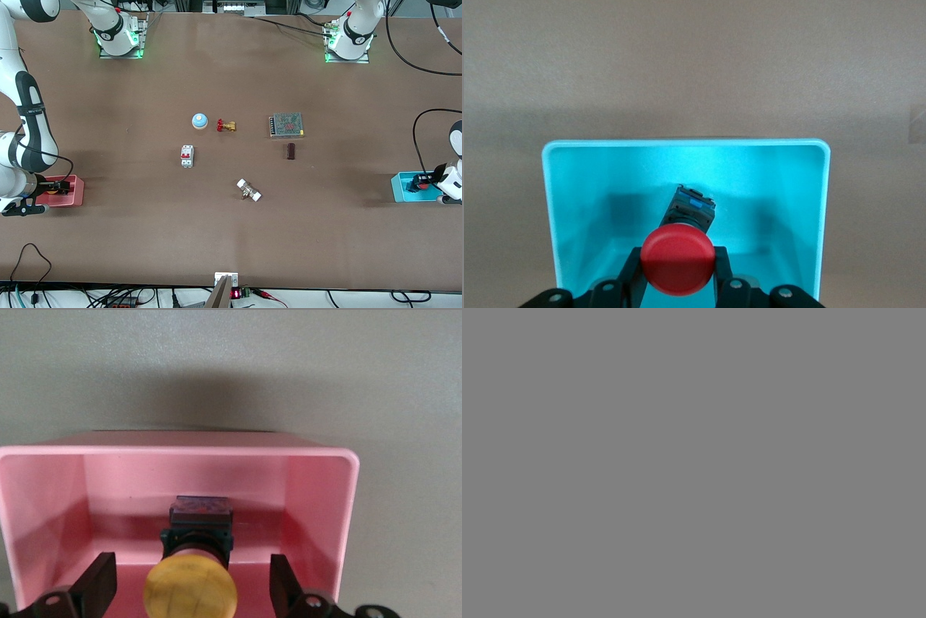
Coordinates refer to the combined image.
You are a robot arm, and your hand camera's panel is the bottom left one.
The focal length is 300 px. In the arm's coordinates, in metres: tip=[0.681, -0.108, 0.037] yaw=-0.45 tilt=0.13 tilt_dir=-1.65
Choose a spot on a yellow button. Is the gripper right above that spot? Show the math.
Yellow button: pixel (190, 598)
Where the gripper would land: (195, 564)
Gap right in the image ~ -0.001 m
Gap up in the image ~ 0.013 m (measured in the arm's xy plane; from this camera angle, the point appears below the landing spot)
Image right, in the arm's axes = (cos(yaw), sin(yaw)) = (cos(-0.45), sin(-0.45)) = (0.900, -0.435)
Image up, in the arm's axes = (-sin(yaw), cos(yaw)) = (0.435, 0.900)
Move = gap right * image right + gap up * image up = -0.001 * (0.900, -0.435) + 0.013 * (0.435, 0.900) = (0.005, 0.012) m
Goal = tip + move = (0.681, -0.108) + (0.005, 0.012) = (0.686, -0.096) m
Length of the move = sqrt(0.005**2 + 0.012**2) = 0.013 m
Lined up (within 0.02 m)? 0.013 < 0.02, so yes
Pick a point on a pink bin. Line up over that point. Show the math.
Pink bin: pixel (35, 500)
Where the gripper would land: (195, 564)
Gap right in the image ~ -0.070 m
Gap up in the image ~ 0.046 m
Image right, in the arm's axes = (cos(yaw), sin(yaw)) = (cos(-0.45), sin(-0.45)) = (0.900, -0.435)
Image up, in the arm's axes = (-sin(yaw), cos(yaw)) = (0.435, 0.900)
Move = gap right * image right + gap up * image up = -0.070 * (0.900, -0.435) + 0.046 * (0.435, 0.900) = (-0.043, 0.072) m
Goal = tip + move = (0.681, -0.108) + (-0.043, 0.072) = (0.638, -0.036) m
Length of the move = sqrt((-0.043)**2 + 0.072**2) = 0.084 m
Already lined up (within 0.02 m)? 0.084 >= 0.02, so no
